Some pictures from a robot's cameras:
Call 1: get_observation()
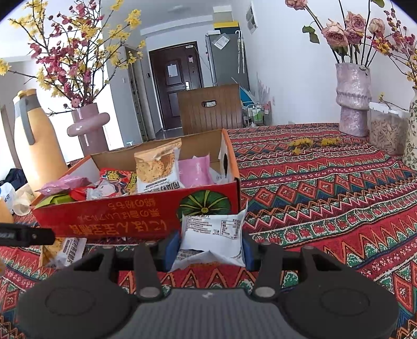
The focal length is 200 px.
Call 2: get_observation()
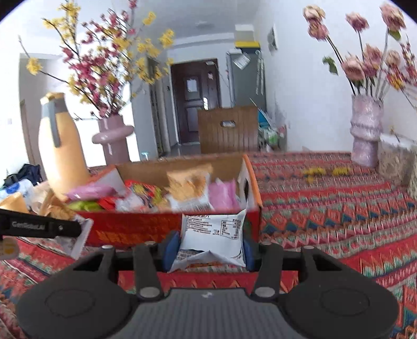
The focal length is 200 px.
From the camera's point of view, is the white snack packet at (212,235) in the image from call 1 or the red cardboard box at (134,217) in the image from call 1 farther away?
The red cardboard box
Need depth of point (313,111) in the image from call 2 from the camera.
1.230 metres
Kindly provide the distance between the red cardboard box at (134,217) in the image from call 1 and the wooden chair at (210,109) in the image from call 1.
1.073 metres
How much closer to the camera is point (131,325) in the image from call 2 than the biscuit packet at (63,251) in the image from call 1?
0.144 metres
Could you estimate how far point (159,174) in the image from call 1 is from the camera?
0.213 metres
